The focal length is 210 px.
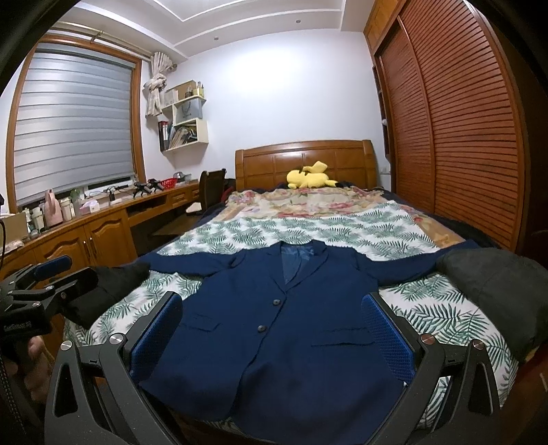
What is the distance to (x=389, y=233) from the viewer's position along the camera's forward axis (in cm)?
77.8

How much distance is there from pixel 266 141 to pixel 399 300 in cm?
204.8

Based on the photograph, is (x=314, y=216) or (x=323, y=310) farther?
(x=314, y=216)

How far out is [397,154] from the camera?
150.3 cm

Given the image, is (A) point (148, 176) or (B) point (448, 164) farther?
(A) point (148, 176)

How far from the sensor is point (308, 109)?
1.910m

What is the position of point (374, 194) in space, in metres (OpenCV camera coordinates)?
(0.820, -0.321, 1.600)

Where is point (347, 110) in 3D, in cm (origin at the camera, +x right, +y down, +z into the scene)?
(74.3, -126.4, 183.8)

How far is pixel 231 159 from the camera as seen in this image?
7.233 ft

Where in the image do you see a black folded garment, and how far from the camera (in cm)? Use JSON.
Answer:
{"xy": [113, 284], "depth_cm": 49.0}

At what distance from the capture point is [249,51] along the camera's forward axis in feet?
5.703

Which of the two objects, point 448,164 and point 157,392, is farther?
point 448,164

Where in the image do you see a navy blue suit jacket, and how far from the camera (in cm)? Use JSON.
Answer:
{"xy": [274, 342], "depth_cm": 33.7}

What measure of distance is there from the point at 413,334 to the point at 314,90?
234.7 cm

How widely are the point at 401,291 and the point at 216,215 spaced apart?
1306mm

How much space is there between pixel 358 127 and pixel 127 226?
7.348ft

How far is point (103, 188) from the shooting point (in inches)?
52.96

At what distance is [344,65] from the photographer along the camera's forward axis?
1.644m

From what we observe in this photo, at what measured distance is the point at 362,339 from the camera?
0.305m
